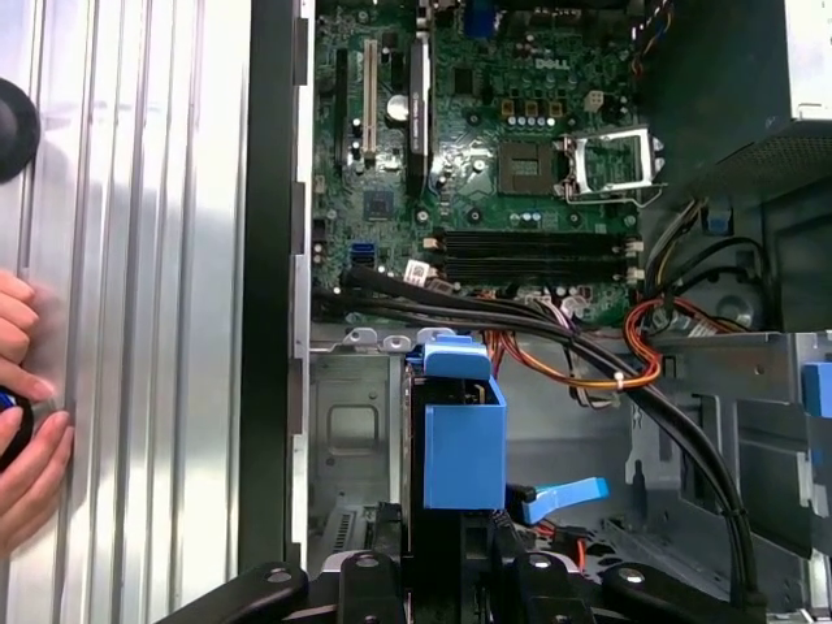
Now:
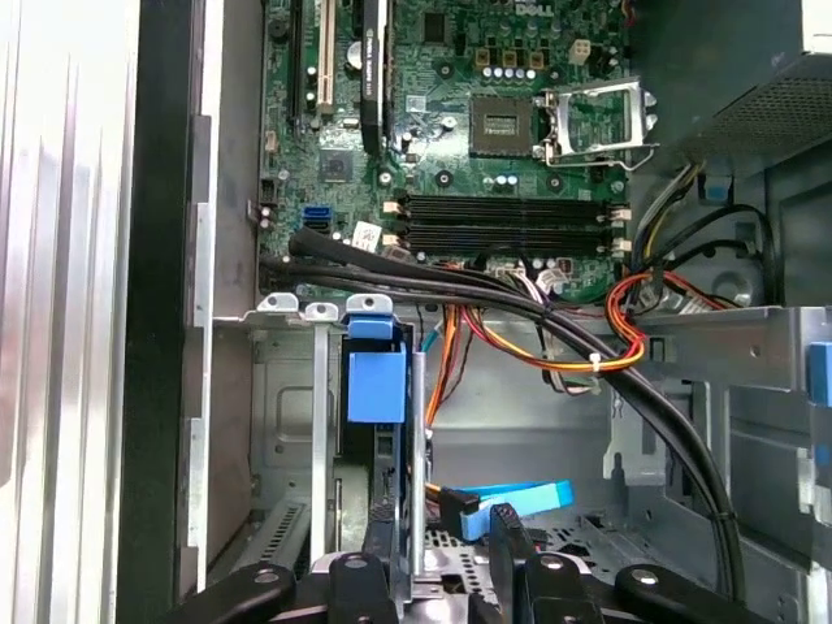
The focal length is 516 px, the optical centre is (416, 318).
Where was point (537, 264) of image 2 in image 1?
[560, 291]
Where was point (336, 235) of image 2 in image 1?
[380, 269]
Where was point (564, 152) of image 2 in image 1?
[582, 191]
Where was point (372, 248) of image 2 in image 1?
[421, 283]
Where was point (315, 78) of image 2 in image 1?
[359, 128]
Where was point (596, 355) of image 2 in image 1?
[619, 374]
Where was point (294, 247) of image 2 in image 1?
[346, 280]
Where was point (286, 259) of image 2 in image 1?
[337, 290]
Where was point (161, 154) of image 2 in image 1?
[268, 216]
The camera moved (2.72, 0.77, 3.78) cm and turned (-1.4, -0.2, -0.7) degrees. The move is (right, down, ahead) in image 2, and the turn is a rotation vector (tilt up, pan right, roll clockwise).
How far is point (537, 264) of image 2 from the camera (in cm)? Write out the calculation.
Same point in image 1: (560, 291)
Lens distortion: small
With the camera's turn undone = (560, 291) rotated by (1.4, 0.2, 0.7) degrees = (563, 280)
Parallax in x = 563 - 537 = 26 px
Pixels from centre = 563 - 416 = 147 px
Depth = (focal length * move right - pixels from centre * move ahead) / parallax = (516 * 2.72 - 147 * 3.78) / 26 = (1403.52 - 555.66) / 26 = 847.86 / 26 = 32.6 cm
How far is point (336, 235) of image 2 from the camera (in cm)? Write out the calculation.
Same point in image 1: (380, 269)
Lens distortion: small
With the camera's turn undone = (380, 269) rotated by (1.4, 0.2, 0.7) degrees = (382, 256)
Parallax in x = 382 - 336 = 46 px
Pixels from centre = 382 - 416 = -34 px
Depth = (focal length * move right - pixels from centre * move ahead) / parallax = (516 * 2.72 - (-34) * 3.78) / 46 = (1403.52 - (-128.52)) / 46 = 1532.04 / 46 = 33.3 cm
